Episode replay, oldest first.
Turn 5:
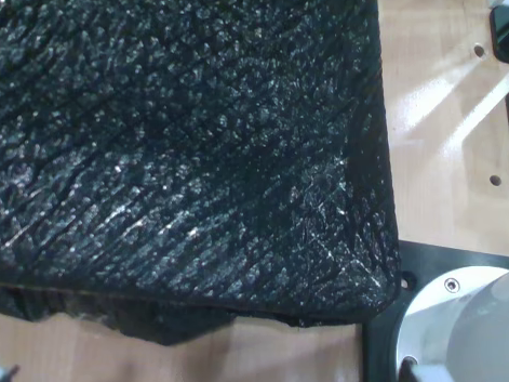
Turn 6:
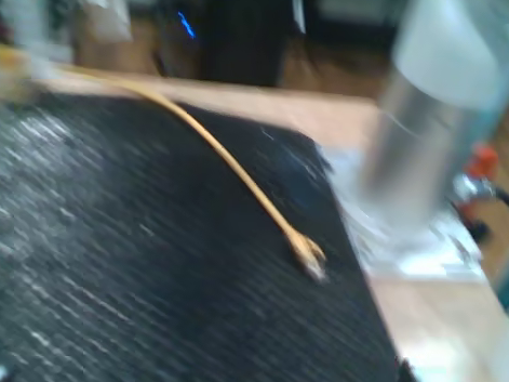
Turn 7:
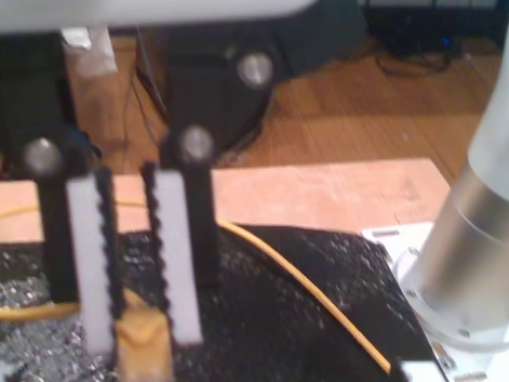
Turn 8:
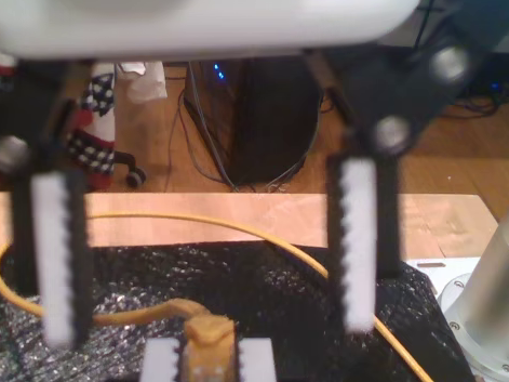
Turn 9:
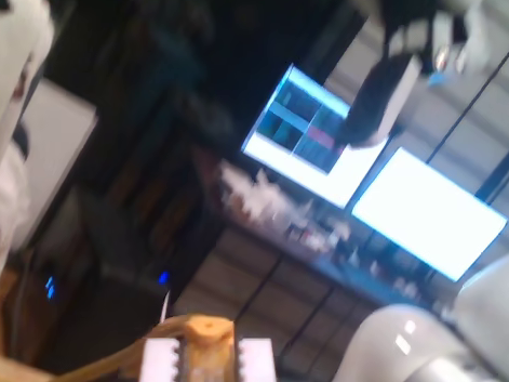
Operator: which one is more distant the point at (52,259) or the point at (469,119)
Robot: point at (469,119)
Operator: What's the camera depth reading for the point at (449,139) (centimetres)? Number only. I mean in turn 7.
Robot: 226.2
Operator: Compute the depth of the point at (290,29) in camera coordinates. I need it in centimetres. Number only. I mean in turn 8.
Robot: 12.2
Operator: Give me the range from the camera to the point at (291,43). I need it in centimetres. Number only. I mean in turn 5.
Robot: 31.9
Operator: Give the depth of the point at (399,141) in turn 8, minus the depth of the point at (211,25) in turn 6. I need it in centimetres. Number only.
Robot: -161.1
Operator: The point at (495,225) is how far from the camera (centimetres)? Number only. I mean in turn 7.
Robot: 50.2
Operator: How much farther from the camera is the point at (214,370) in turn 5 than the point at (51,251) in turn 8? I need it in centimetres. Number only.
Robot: 18.9
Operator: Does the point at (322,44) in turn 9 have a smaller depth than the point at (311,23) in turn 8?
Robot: no
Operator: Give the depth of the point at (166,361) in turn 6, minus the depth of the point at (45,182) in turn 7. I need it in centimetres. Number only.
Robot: 22.7
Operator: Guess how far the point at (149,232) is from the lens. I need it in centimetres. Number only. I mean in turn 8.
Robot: 62.7
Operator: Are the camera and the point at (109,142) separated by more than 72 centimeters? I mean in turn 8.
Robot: yes
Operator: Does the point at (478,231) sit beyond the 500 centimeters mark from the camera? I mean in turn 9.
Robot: no
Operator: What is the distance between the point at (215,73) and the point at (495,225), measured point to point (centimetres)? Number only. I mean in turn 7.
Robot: 39.9
